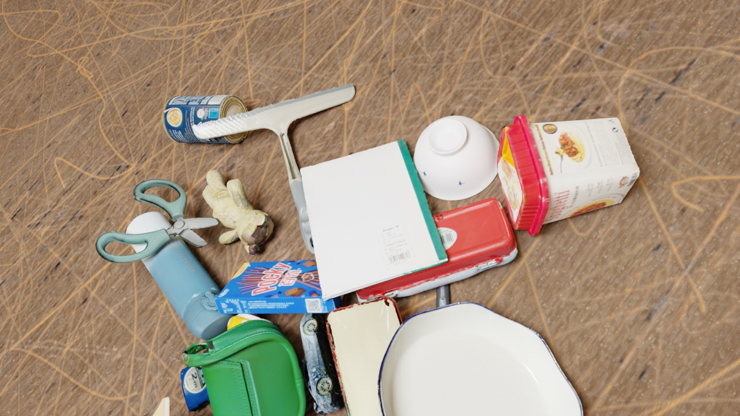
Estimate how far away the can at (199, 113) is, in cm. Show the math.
Edge pixels: (163, 111), (247, 111)
Physical span across the view ~ 13.1 cm
Span in the image = 247 - 163 = 84 px
Focal length ~ 530 px
Depth = focal length * physical span / span in the image = 530 * 13.1 / 84 = 82.7 cm
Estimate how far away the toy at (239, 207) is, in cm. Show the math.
Edge pixels: (206, 178), (262, 248)
Physical span across the view ~ 12.8 cm
Span in the image = sqrt((262 - 206)**2 + (248 - 178)**2) = 90 px
Depth = focal length * physical span / span in the image = 530 * 12.8 / 90 = 75.4 cm
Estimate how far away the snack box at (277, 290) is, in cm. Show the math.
Edge pixels: (215, 298), (340, 297)
Physical span across the view ~ 15.7 cm
Span in the image = sqrt((340 - 215)**2 + (298 - 297)**2) = 125 px
Depth = focal length * physical span / span in the image = 530 * 15.7 / 125 = 66.6 cm
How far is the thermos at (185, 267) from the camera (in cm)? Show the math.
Edge pixels: (138, 216), (221, 333)
Physical span across the view ~ 20.0 cm
Span in the image = sqrt((221 - 138)**2 + (333 - 216)**2) = 143 px
Depth = focal length * physical span / span in the image = 530 * 20.0 / 143 = 74.1 cm
